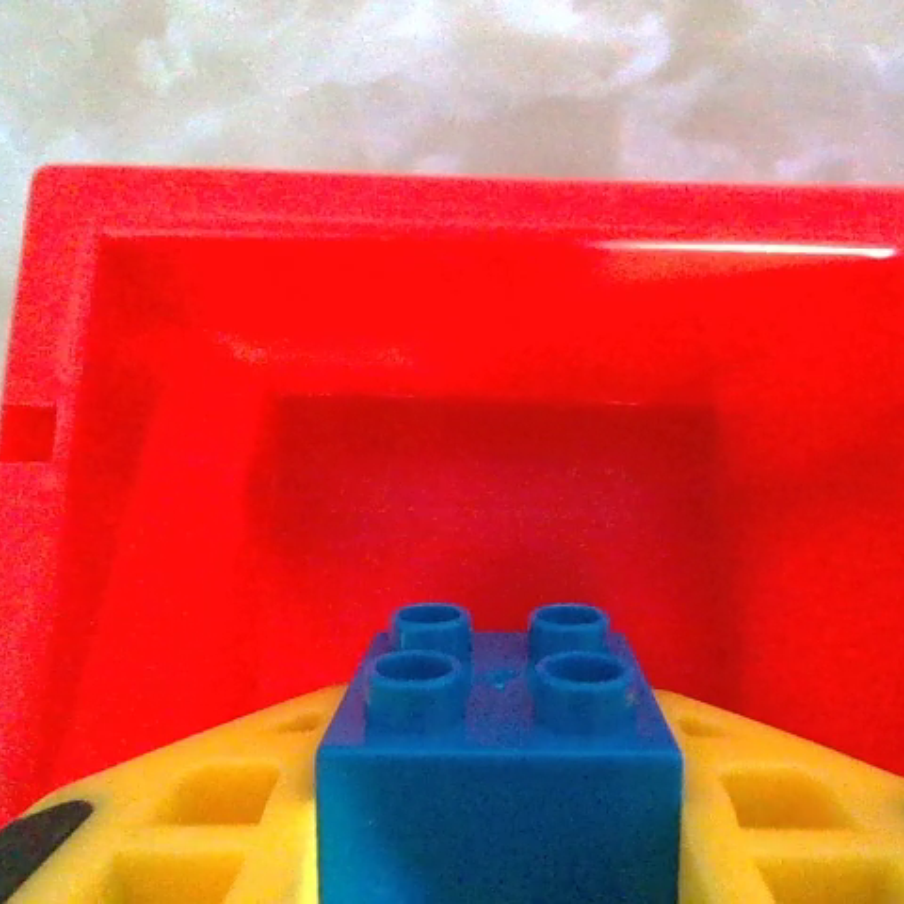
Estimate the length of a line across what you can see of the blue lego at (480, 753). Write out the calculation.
Actual size ≈ 3.2 cm
Endpoints: (317, 753), (680, 753)
Size in the image = 680 - 317 = 363 px
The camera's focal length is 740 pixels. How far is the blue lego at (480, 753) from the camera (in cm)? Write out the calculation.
Depth = focal length * actual size / size in the image = 740 * 3.2 / 363 = 6.5 cm
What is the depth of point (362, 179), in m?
0.093
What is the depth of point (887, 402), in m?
0.095
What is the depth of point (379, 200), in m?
0.092
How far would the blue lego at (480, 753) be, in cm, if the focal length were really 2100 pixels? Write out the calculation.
Depth = focal length * actual size / size in the image = 2100 * 3.2 / 363 = 18.5 cm
